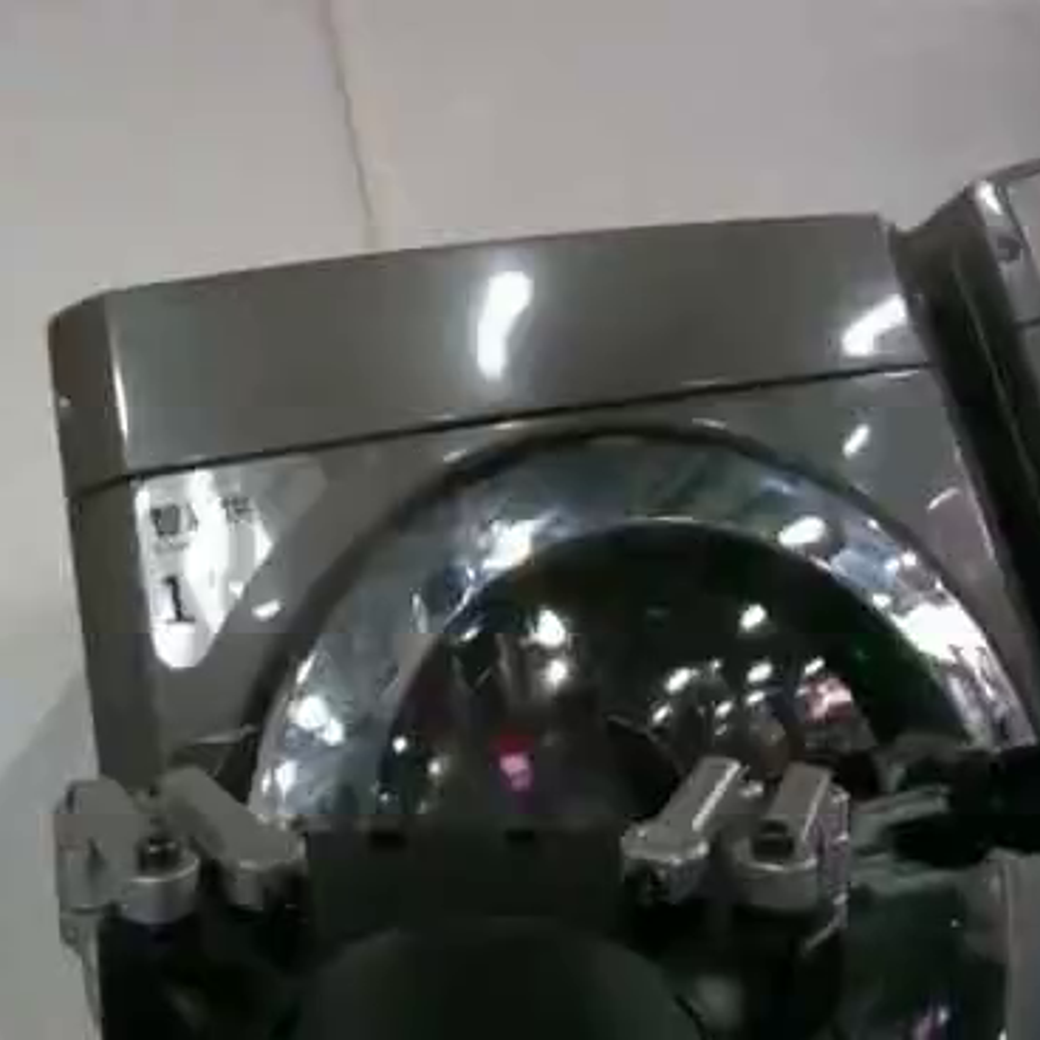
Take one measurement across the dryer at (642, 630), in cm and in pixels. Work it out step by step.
Real size: about 67.7 cm
Opposite edges: (86, 636), (1021, 626)
Size in pixels = sqrt((1021 - 86)^2 + (636 - 626)^2) = 935 px
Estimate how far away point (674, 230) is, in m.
0.699
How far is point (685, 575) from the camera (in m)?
0.647
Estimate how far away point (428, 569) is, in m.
0.589
